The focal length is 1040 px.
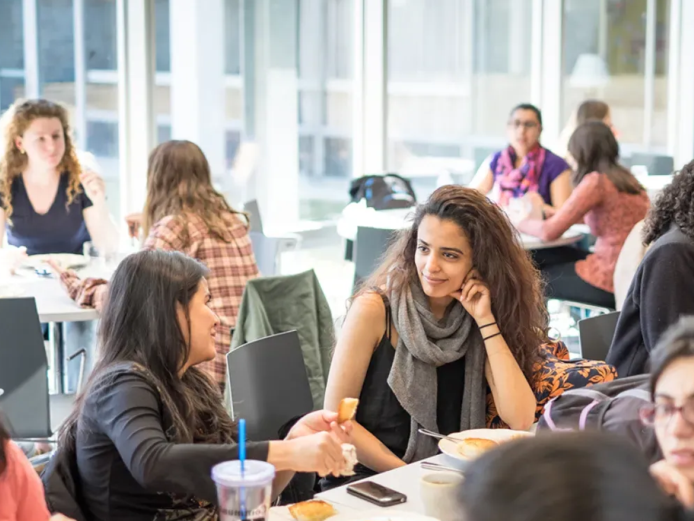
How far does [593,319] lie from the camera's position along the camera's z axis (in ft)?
10.9

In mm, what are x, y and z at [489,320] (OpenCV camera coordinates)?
(369, 157, 2712)

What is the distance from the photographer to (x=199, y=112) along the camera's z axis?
23.0ft

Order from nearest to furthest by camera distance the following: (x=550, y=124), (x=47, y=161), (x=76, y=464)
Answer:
(x=76, y=464) → (x=47, y=161) → (x=550, y=124)

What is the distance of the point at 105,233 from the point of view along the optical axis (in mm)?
4970

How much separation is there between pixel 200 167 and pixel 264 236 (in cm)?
88

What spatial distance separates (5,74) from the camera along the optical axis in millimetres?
6070

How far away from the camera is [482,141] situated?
30.1 feet

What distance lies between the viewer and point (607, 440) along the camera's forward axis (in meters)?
0.92

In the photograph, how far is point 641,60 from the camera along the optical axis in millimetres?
10137

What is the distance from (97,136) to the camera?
6.61 metres

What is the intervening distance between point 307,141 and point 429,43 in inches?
59.4

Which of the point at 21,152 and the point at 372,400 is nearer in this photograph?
the point at 372,400

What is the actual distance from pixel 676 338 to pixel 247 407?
1372 millimetres

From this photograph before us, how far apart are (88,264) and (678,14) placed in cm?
705

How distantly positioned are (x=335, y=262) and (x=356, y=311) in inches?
210

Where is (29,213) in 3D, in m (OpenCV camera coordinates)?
(-1.48, -0.22, 4.84)

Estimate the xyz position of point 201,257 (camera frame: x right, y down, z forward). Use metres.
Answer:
(-0.58, -0.01, 4.11)

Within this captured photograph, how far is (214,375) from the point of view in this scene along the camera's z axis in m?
3.94

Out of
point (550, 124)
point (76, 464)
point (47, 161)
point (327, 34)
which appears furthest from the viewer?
point (550, 124)

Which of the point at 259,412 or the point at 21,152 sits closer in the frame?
the point at 259,412

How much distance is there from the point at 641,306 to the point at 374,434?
3.10 ft

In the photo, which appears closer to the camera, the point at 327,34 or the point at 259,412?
the point at 259,412
